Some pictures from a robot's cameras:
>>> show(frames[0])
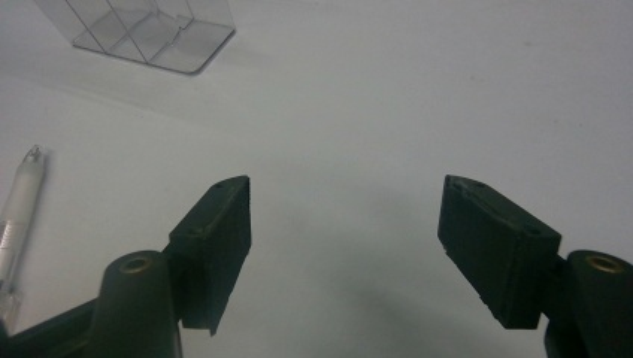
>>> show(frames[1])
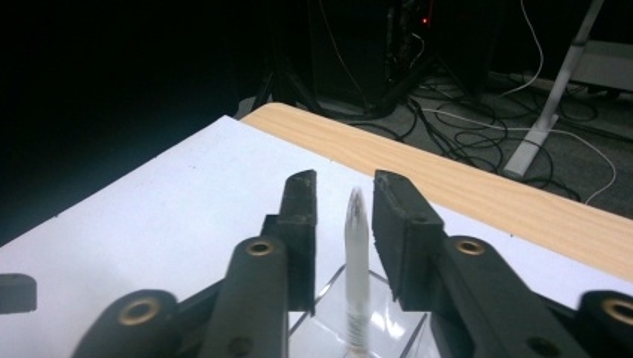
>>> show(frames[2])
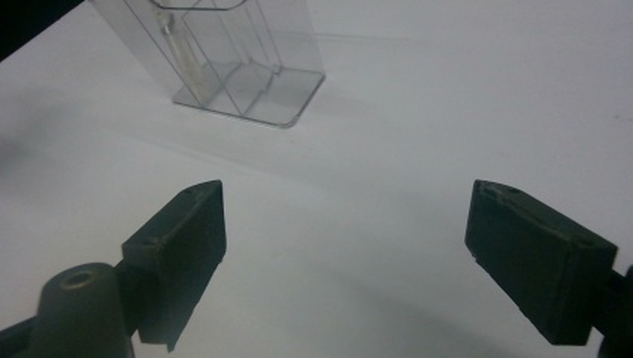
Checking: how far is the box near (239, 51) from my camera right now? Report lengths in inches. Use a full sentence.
The camera is separated from the box near (239, 51) by 8.5 in.
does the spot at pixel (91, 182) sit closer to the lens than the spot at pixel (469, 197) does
no
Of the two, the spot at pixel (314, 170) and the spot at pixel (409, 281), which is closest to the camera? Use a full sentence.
Weighing the spot at pixel (314, 170) against the spot at pixel (409, 281) for camera distance, the nearer is the spot at pixel (409, 281).
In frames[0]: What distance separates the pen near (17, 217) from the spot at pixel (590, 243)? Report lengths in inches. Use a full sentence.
The segment joining the pen near (17, 217) and the spot at pixel (590, 243) has a length of 11.0 in.
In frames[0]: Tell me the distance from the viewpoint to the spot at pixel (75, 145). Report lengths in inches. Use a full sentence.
The z-distance from the camera to the spot at pixel (75, 145) is 8.0 in.
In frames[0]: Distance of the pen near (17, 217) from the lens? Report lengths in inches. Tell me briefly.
The depth of the pen near (17, 217) is 6.6 in.
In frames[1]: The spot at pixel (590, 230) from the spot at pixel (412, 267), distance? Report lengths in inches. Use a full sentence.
The vector from the spot at pixel (590, 230) to the spot at pixel (412, 267) has a length of 12.5 in.
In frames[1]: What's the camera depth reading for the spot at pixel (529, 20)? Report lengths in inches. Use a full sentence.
From where the picture was taken, the spot at pixel (529, 20) is about 59.1 in away.
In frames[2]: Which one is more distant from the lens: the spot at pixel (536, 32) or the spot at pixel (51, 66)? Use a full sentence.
Comparing the spot at pixel (51, 66) and the spot at pixel (536, 32), the more distant object is the spot at pixel (51, 66).
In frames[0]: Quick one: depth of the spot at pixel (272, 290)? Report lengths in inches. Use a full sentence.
Seen from the camera, the spot at pixel (272, 290) lies at a depth of 5.6 in.
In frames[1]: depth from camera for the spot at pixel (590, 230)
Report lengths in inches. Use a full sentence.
The distance between the lens and the spot at pixel (590, 230) is 11.6 in.
